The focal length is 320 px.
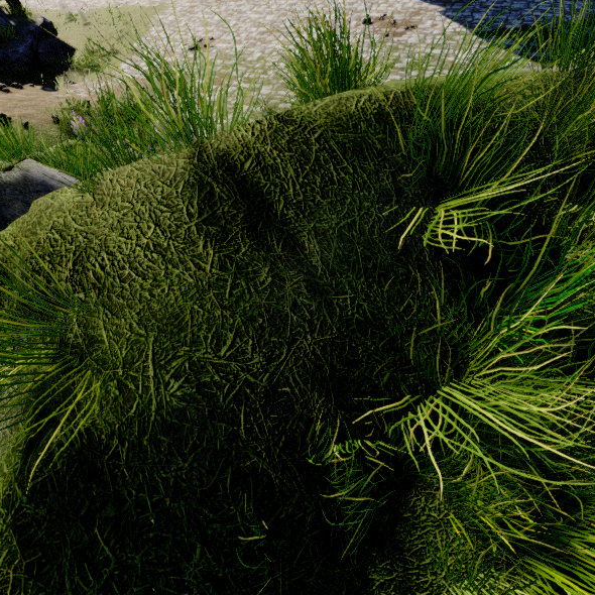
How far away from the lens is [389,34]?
11.6 metres

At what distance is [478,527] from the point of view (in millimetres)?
1584

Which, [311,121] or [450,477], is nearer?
[450,477]

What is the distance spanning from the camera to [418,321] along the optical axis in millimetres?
2025

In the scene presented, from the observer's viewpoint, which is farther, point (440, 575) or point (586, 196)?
point (586, 196)

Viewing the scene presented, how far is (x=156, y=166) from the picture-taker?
207 cm

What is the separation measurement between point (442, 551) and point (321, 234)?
5.84ft

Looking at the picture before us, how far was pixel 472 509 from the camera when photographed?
162 centimetres

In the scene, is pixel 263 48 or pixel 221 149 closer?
pixel 221 149

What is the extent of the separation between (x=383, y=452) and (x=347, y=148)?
194 cm

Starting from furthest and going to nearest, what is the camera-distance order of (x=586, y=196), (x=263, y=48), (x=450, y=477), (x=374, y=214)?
(x=263, y=48) > (x=586, y=196) > (x=374, y=214) > (x=450, y=477)

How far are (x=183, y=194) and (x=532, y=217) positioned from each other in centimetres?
256

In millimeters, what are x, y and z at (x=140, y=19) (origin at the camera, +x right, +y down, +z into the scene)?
(-7929, -14027, 16634)

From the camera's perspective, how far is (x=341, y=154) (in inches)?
86.9

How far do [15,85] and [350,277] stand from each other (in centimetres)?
1549

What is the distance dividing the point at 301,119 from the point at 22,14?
19107 millimetres

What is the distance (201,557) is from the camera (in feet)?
4.74

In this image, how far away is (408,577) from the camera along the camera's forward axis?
66.2 inches

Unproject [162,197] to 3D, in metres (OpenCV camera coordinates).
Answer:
(-0.80, -0.60, 1.94)

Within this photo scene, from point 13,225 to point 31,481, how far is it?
75.1 inches

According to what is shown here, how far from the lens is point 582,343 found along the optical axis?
222 cm

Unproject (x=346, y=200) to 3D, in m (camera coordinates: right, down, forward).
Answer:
(0.32, -0.63, 2.10)

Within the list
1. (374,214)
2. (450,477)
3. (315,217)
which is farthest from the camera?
(374,214)
